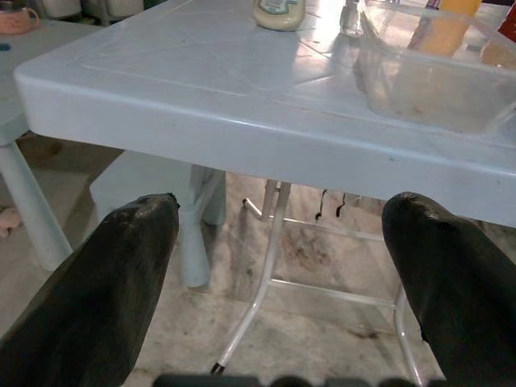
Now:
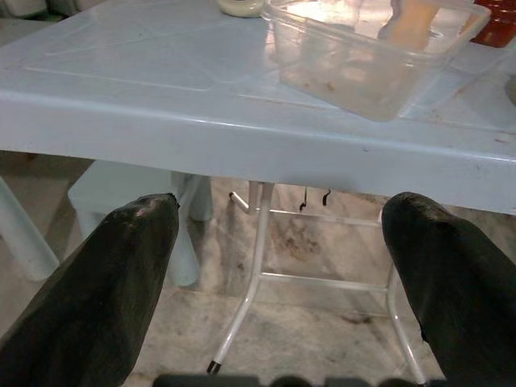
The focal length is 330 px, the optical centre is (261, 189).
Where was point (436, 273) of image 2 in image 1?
on the gripper
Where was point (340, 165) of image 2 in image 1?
[368, 172]
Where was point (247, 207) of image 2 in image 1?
[260, 214]
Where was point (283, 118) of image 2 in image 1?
[317, 125]
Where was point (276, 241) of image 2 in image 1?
[286, 250]
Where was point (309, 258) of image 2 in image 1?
[318, 269]
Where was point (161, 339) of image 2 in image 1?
[167, 338]
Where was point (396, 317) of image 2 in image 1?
[402, 334]
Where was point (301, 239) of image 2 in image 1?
[311, 250]
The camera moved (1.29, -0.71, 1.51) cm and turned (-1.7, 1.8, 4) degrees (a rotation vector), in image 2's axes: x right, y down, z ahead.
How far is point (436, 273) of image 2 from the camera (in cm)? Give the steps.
Match in image 1: it moves with the camera, so can't triangulate
Depth ≈ 7.4 cm
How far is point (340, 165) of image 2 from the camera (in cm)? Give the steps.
Match in image 1: (368, 172)
Lens distortion: small
With the camera's turn undone = (368, 172) rotated by (1.7, -1.8, -4) degrees = (355, 155)
Disparity in x = 355 - 340 = 15 px
Pixels from centre = 355 - 261 = 94 px
Depth = (focal length * move right - pixels from centre * move ahead) / disparity = (330 * 1.29 - 94 * 1.51) / 15 = (425.7 - 141.94) / 15 = 283.76 / 15 = 18.9 cm
